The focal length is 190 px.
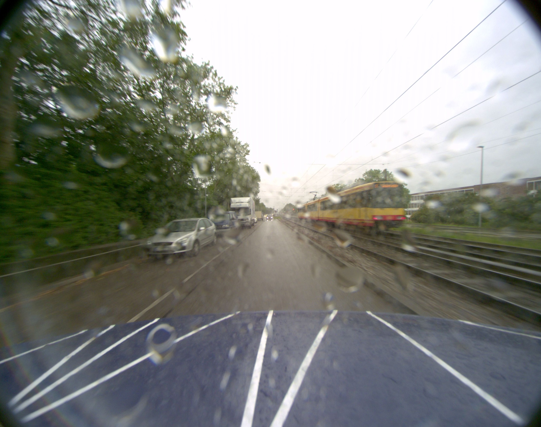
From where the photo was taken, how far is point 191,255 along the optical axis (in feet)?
23.1

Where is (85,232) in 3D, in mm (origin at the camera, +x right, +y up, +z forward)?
(-8128, -728, 8308)

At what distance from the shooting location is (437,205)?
129ft

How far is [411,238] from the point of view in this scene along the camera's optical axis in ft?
36.4

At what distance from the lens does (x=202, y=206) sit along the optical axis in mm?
27811

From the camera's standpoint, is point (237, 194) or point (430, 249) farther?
point (237, 194)

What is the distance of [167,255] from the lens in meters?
6.50

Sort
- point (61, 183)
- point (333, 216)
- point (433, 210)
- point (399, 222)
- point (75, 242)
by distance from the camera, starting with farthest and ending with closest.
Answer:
point (433, 210)
point (333, 216)
point (399, 222)
point (61, 183)
point (75, 242)

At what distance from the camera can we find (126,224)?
35.3 ft

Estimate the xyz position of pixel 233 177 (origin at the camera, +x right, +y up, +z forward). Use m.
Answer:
(-9.20, 9.20, 45.43)

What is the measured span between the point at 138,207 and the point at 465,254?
17.6m

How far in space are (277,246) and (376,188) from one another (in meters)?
7.14

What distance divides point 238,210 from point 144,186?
10.9m

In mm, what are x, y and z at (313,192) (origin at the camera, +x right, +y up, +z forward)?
(7281, 4128, 33315)

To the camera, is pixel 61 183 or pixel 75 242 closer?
pixel 75 242

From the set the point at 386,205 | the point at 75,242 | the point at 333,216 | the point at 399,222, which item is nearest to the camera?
the point at 75,242

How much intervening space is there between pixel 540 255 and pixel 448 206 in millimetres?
40604

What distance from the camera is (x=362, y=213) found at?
12815 mm

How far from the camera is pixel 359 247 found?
9.12m

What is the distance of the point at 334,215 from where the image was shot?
18635 mm

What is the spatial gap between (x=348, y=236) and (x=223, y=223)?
28.1 feet

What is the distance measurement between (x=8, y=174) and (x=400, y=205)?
1820cm

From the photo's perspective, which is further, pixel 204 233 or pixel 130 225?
pixel 130 225
